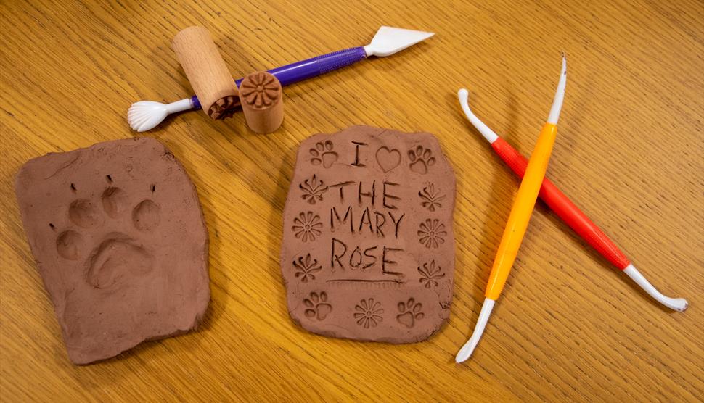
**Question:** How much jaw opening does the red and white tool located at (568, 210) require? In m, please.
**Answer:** Best guess: 0.009 m.

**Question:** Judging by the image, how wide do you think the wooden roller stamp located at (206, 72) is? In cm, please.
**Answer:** About 1.9 cm.

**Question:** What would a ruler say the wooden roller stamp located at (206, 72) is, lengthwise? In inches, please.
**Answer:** Approximately 1.8 in.

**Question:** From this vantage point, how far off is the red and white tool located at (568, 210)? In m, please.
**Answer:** Roughly 0.430 m.

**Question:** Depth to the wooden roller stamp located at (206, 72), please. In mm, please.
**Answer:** 426 mm, roughly.

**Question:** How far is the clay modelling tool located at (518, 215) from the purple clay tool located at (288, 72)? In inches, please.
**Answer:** ~5.2 in

